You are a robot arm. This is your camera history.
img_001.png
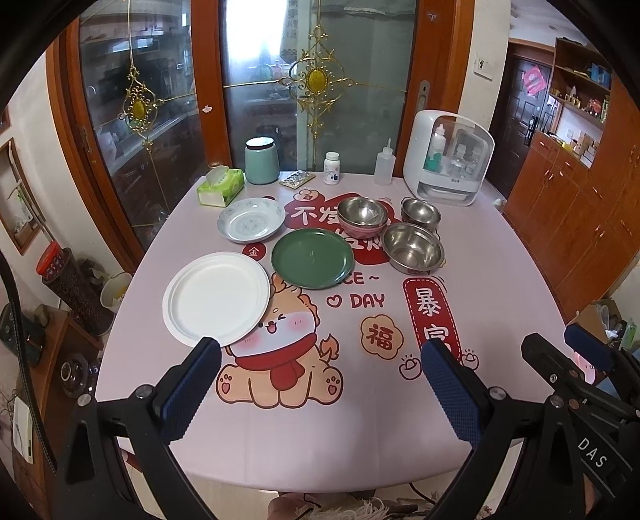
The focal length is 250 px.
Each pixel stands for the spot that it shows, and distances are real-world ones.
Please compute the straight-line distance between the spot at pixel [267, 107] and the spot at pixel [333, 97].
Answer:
The real-world distance between the spot at pixel [267, 107] and the spot at pixel [333, 97] is approximately 21.6 centimetres.
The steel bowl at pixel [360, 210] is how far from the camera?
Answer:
Measured from the camera, the steel bowl at pixel [360, 210] is 58.8 centimetres away.
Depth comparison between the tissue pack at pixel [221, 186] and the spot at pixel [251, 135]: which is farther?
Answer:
Of the two, the tissue pack at pixel [221, 186] and the spot at pixel [251, 135], the farther is the spot at pixel [251, 135].
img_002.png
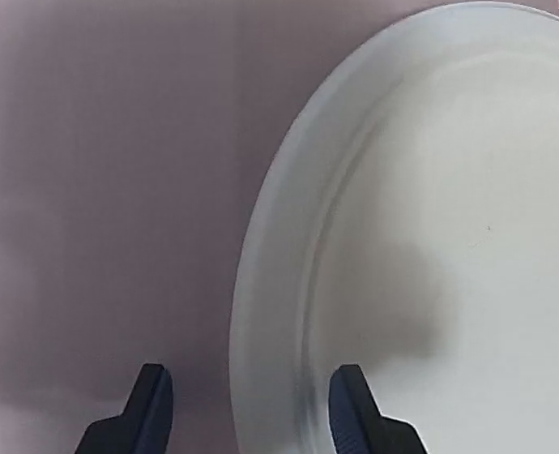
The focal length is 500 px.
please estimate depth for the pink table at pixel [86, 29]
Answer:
The z-distance from the camera to the pink table at pixel [86, 29] is 12.7 centimetres.
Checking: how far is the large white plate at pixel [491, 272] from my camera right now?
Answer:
In this image, the depth of the large white plate at pixel [491, 272] is roughly 14.6 centimetres.
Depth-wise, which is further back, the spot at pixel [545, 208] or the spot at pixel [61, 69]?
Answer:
Between the spot at pixel [545, 208] and the spot at pixel [61, 69], the object deeper in the scene is the spot at pixel [545, 208].
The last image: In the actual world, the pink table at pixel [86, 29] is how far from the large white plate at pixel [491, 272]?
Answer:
The distance of the pink table at pixel [86, 29] from the large white plate at pixel [491, 272] is about 14.1 centimetres.
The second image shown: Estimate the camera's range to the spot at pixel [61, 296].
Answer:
The camera sees the spot at pixel [61, 296] at a depth of 11.6 centimetres.
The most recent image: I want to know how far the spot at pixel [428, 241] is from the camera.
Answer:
The estimated depth of the spot at pixel [428, 241] from the camera is 14.2 centimetres.
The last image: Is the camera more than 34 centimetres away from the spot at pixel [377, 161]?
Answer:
nope
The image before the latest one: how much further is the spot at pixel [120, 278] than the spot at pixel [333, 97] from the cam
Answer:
Depth-wise, the spot at pixel [120, 278] exceeds the spot at pixel [333, 97] by 53.8 centimetres.
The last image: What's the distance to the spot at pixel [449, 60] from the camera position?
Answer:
The scene depth at the spot at pixel [449, 60] is 15.1 centimetres.
